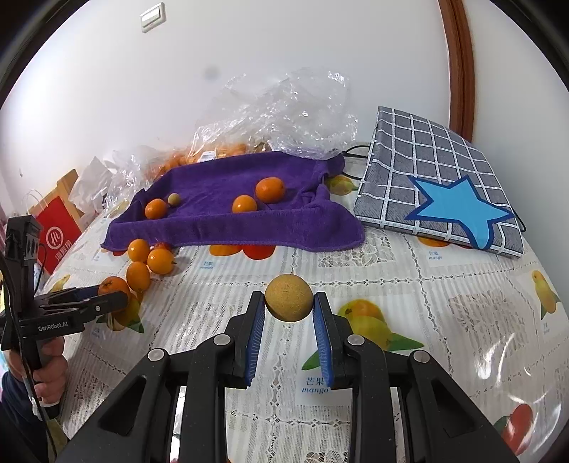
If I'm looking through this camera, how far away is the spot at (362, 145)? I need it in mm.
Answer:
Somewhere near 407 mm.
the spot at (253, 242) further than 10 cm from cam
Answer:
yes
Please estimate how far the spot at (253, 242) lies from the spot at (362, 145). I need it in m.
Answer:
That's roughly 0.32 m.
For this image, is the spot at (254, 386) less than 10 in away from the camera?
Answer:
yes
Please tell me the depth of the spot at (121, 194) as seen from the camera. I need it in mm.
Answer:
416 mm or so.
